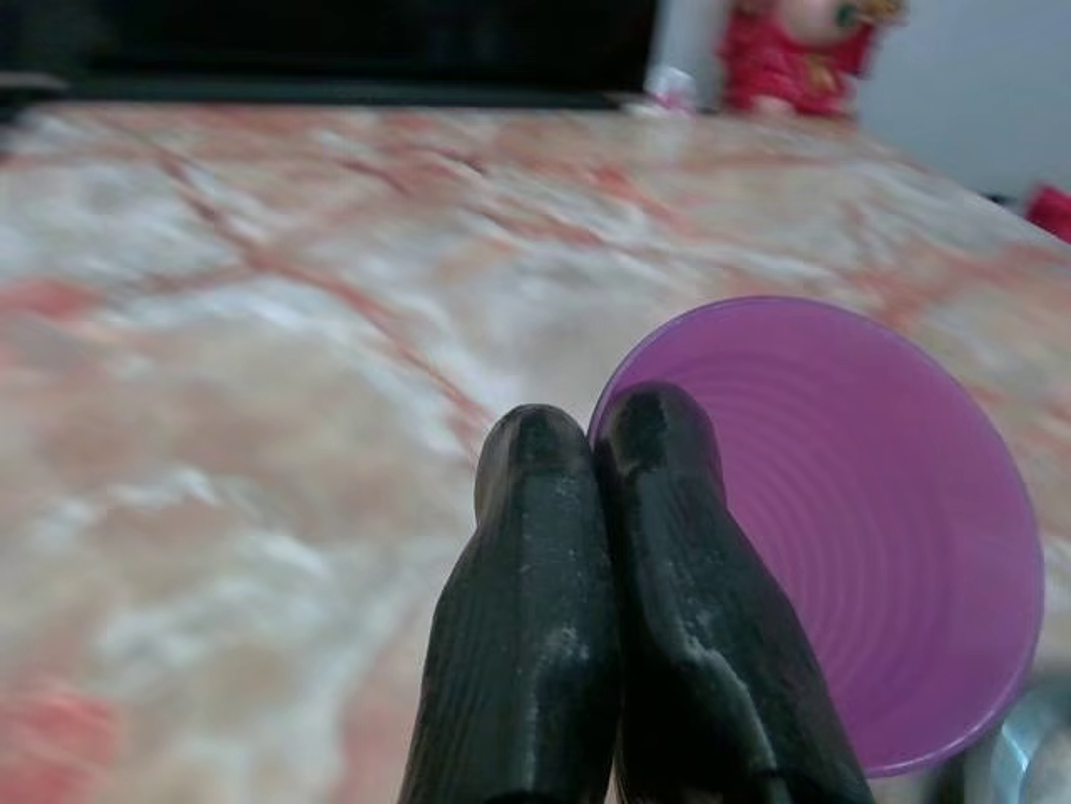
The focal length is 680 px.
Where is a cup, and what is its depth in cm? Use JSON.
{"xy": [869, 536], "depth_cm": 13.2}
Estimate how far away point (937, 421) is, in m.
0.123
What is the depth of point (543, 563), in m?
0.062
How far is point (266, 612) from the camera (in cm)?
23.9
